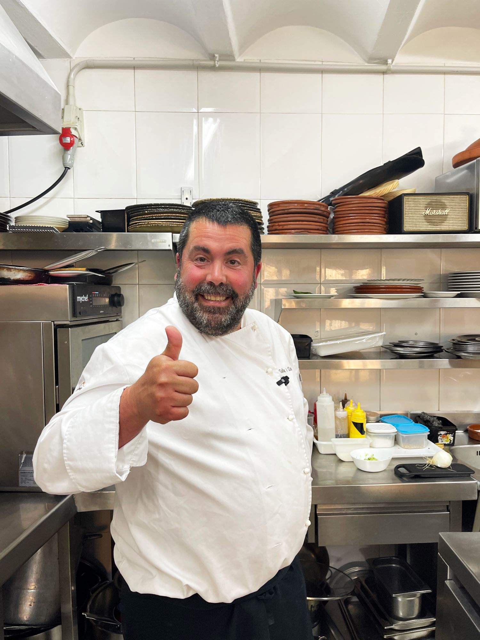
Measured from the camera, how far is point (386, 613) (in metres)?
1.89

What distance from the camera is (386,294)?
82.6 inches

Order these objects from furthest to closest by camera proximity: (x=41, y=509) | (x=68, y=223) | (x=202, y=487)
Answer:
(x=68, y=223) → (x=41, y=509) → (x=202, y=487)

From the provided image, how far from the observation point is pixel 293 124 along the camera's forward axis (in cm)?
238

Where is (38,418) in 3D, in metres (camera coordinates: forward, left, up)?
(1.66, 0.77, -0.37)

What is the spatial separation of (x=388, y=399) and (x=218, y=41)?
2.04 meters

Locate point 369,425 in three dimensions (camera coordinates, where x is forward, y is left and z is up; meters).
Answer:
(2.14, -0.63, -0.52)

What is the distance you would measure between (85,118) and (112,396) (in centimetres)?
196

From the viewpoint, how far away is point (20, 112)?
1.24 m

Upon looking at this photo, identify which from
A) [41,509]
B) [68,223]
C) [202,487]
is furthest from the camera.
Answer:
[68,223]

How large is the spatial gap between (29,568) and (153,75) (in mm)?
2404

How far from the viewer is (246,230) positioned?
4.33ft

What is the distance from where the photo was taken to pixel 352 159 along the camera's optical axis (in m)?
2.40

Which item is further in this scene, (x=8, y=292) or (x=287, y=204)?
(x=287, y=204)

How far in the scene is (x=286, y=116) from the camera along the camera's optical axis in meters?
2.38

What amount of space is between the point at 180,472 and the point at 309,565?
1358 millimetres

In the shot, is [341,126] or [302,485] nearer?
[302,485]

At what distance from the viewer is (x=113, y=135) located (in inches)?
92.2

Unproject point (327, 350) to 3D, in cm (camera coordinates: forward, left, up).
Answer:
(216, -43, -15)

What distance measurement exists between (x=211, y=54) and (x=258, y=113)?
1.22ft

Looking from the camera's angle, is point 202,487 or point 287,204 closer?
point 202,487

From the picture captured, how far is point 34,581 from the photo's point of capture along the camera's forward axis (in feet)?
5.88

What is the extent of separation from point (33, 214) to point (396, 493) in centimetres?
217
